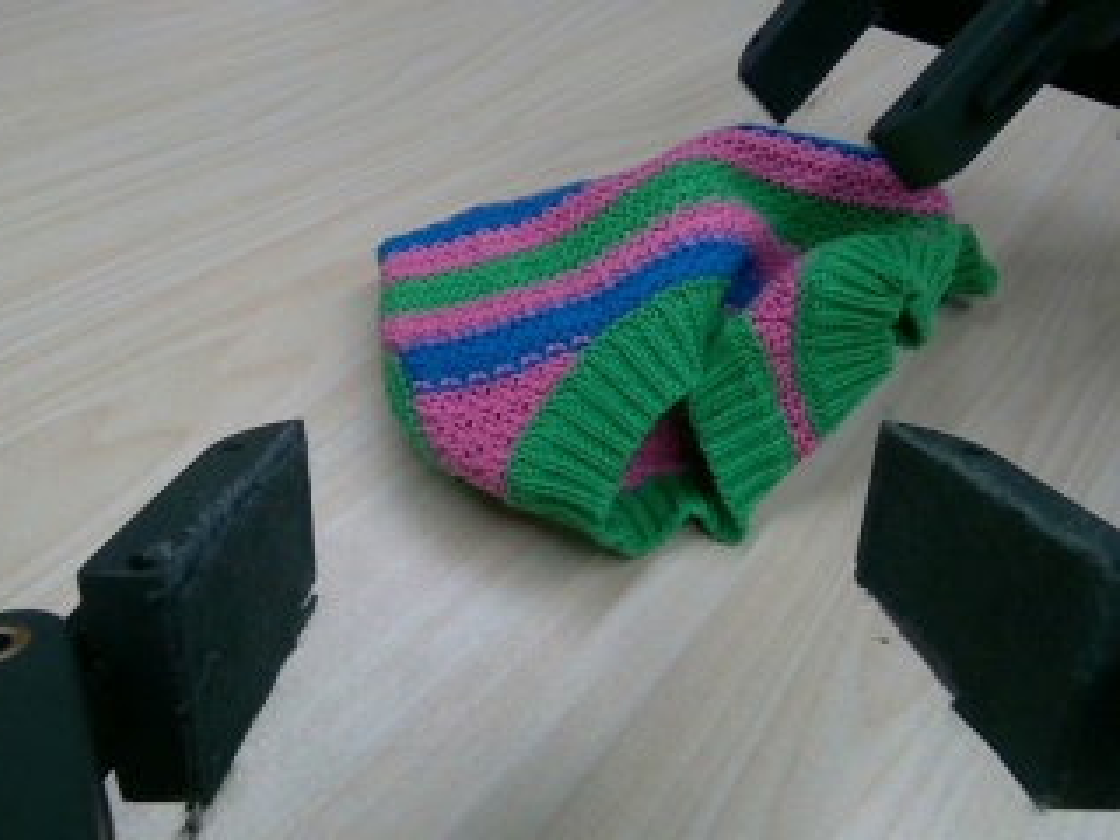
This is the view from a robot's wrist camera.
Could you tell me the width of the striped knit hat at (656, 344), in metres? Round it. 0.09 metres
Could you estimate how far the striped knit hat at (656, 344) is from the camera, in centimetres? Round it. 17 centimetres
